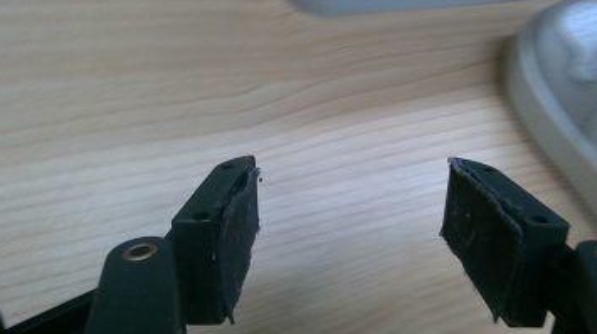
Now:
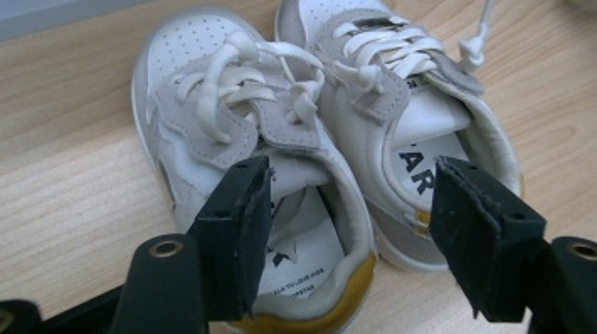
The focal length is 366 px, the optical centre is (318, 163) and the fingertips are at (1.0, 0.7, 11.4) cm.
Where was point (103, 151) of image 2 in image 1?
[472, 114]
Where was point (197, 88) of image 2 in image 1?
out of view
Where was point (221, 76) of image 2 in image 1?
out of view
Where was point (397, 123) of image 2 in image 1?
out of view
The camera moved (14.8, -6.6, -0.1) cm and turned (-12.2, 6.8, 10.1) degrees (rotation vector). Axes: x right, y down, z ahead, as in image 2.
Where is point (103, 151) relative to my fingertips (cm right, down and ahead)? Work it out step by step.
In image 1: (472, 114)
Lens distortion: small
With the camera's turn undone = (472, 114) rotated by (12.2, -6.8, -10.1) degrees = (413, 12)
Shift in x = 413 - 103 = 310 px
Pixels from centre = 413 - 318 = 95 px
Depth = (focal length * move right - pixels from centre * move ahead) / shift = (366 * 14.8 - 95 * (-0.1)) / 310 = (5416.8 - (-9.5)) / 310 = 5426.3 / 310 = 17.5 cm
Right of the camera = (x - centre x) * depth / focal length = (103 - 318) * 17.5 / 366 = -10.3 cm
Down from the camera = (y - centre y) * depth / focal length = (151 - 163) * 17.5 / 366 = -0.6 cm
From the fingertips = (right, down, depth) - fingertips = (-10.3, -0.6, 17.5) - (1.0, 0.7, 11.4) = (-11.3, -1.3, 6.1) cm
Would the fingertips close on that exact spot? no
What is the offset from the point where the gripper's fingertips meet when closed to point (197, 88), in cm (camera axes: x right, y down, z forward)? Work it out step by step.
In image 1: out of view, so can't triangulate
Estimated depth: about 12.7 cm
Right of the camera = (x - centre x) * depth / focal length = (197 - 318) * 12.7 / 366 = -4.2 cm
Down from the camera = (y - centre y) * depth / focal length = (88 - 163) * 12.7 / 366 = -2.6 cm
From the fingertips = (right, down, depth) - fingertips = (-4.2, -2.6, 12.7) - (1.0, 0.7, 11.4) = (-5.2, -3.3, 1.3) cm
Would the fingertips close on that exact spot? no
